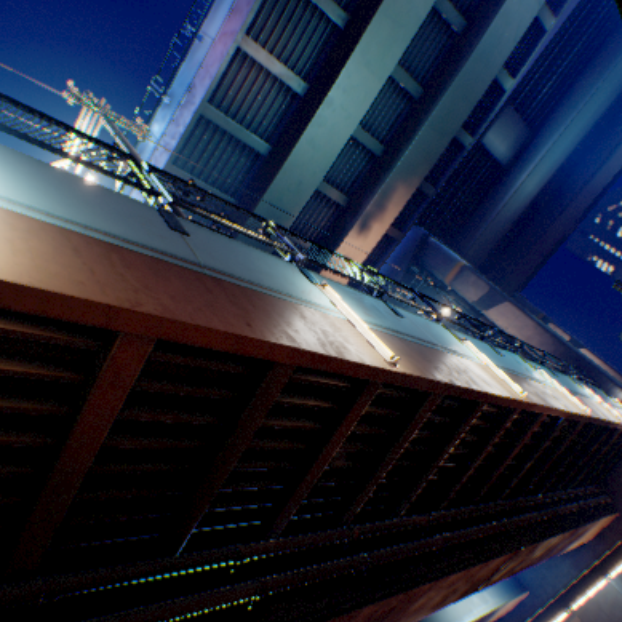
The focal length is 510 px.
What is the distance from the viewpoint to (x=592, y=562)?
21180mm

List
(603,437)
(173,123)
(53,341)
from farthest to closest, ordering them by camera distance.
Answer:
(173,123) > (603,437) > (53,341)

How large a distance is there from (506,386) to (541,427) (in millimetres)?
3805

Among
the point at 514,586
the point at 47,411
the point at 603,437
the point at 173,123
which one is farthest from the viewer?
the point at 514,586

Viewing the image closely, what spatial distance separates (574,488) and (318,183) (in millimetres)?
16435

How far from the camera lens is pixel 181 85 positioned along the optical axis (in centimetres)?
2025

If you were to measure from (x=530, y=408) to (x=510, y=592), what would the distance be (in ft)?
49.9

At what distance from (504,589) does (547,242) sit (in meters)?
25.6

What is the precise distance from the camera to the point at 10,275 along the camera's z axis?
3492mm

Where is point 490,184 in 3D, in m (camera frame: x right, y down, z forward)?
(11.45, -7.95, 33.06)

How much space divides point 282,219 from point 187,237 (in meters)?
16.3

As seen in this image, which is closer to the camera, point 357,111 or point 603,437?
point 603,437

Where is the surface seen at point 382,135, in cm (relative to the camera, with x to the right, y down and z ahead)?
(337, -811, 2438)

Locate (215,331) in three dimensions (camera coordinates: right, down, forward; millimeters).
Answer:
(-872, 202, 4682)

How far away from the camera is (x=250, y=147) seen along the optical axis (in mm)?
21416

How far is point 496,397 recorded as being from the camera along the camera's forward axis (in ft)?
31.1

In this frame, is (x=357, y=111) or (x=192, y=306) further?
(x=357, y=111)

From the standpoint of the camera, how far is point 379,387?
694 centimetres

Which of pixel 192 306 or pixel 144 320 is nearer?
pixel 144 320

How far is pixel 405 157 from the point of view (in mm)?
23876

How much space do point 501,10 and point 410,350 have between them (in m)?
19.7

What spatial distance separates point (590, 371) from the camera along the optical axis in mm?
23483

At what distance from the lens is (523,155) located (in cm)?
3220
